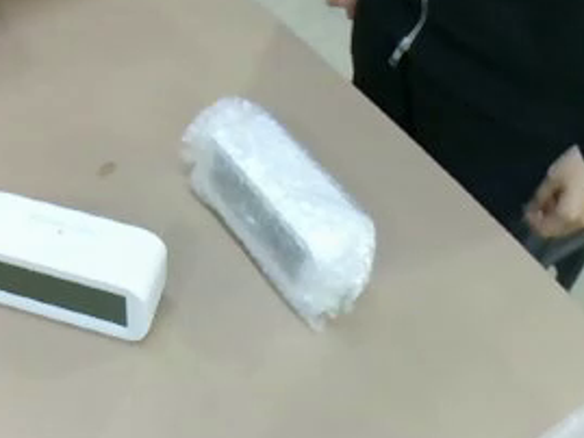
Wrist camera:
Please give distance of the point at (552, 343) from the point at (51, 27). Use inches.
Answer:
21.0 inches
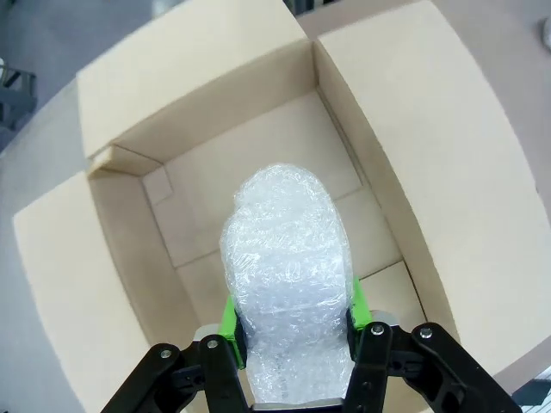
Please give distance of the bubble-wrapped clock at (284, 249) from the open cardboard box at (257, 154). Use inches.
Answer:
9.4 inches
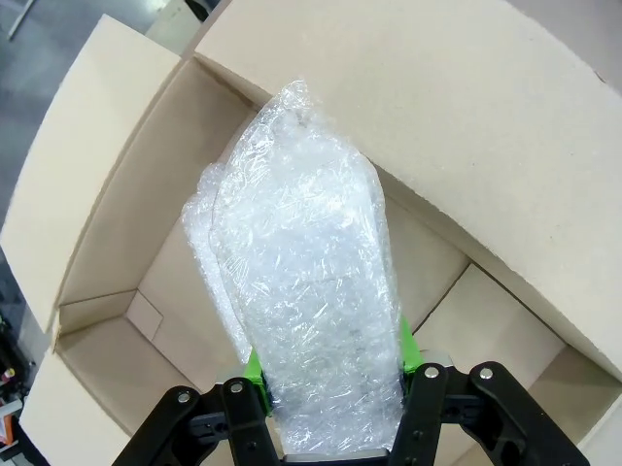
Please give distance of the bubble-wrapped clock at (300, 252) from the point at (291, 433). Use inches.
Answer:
2.8 inches
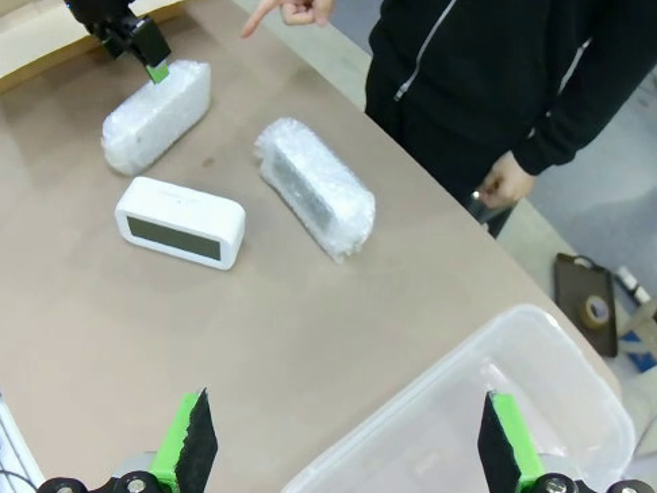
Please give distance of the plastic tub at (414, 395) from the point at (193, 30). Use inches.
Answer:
26.8 inches
